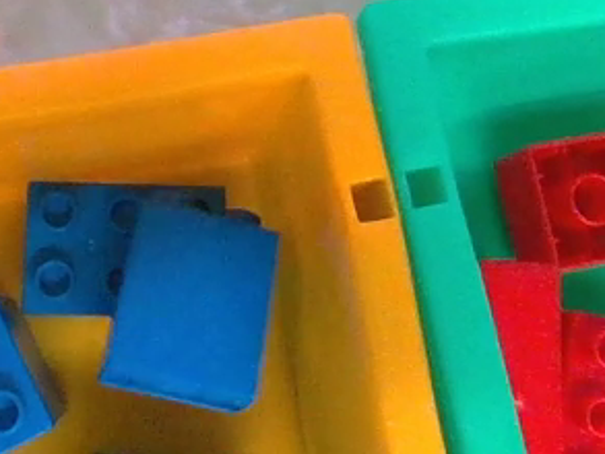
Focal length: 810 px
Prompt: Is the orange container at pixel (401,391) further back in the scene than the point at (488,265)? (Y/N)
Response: N.

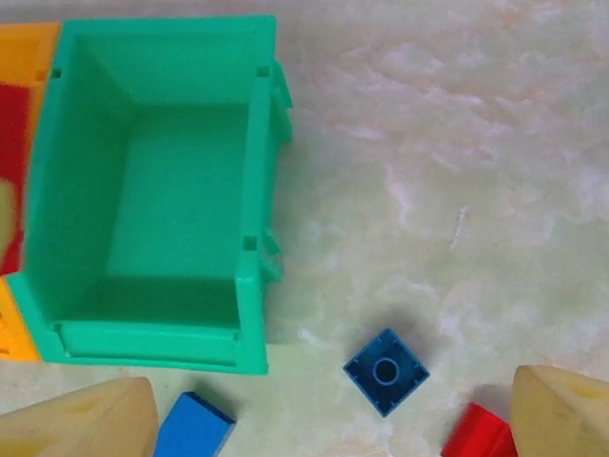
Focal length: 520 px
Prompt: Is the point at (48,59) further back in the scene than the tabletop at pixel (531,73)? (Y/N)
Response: N.

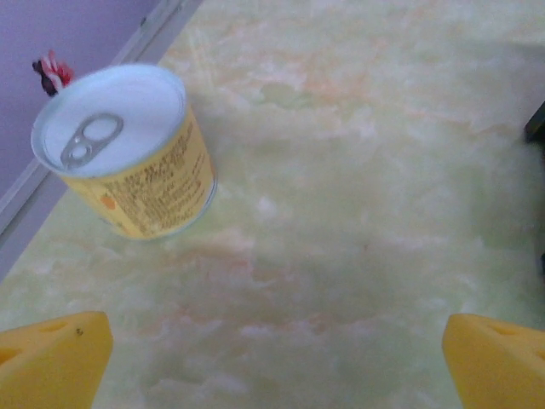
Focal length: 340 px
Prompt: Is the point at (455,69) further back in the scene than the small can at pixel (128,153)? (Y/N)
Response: Y.

